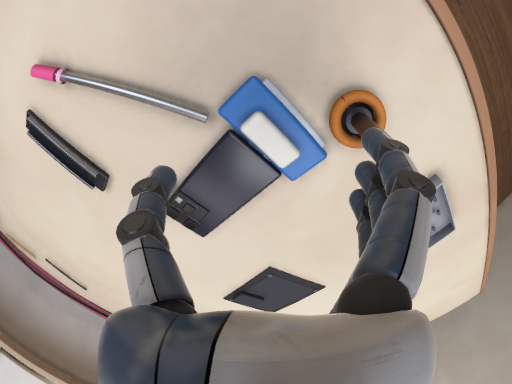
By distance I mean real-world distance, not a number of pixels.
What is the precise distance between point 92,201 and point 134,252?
305mm

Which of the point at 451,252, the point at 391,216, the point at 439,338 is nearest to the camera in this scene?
the point at 391,216

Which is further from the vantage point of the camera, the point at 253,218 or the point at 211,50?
the point at 253,218

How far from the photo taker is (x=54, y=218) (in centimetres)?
33.2

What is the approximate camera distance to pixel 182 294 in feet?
0.218

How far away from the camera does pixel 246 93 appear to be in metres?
0.174

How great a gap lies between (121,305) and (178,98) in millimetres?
801

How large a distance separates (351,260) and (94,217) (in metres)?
0.459

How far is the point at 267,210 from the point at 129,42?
0.248 metres

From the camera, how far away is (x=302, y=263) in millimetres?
340

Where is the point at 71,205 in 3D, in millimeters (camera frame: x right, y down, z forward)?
(-342, 25, 297)

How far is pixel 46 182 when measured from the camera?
0.878 ft

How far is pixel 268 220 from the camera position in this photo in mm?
281

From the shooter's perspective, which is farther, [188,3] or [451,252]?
[451,252]

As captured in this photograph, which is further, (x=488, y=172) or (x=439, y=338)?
(x=439, y=338)

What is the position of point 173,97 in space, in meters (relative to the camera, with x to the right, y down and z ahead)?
(-0.080, -0.092, 0.187)

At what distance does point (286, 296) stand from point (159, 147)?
37.0 cm

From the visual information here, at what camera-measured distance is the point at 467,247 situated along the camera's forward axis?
12.51 inches

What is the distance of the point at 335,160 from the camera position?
0.220 metres

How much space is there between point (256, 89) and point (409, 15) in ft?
0.557

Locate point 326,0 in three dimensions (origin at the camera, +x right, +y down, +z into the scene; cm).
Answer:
(5.9, -16.0, 12.3)

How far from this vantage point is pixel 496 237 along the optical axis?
108.7 cm

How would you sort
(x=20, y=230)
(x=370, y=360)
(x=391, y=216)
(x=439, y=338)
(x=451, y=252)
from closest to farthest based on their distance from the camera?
(x=370, y=360), (x=391, y=216), (x=451, y=252), (x=20, y=230), (x=439, y=338)
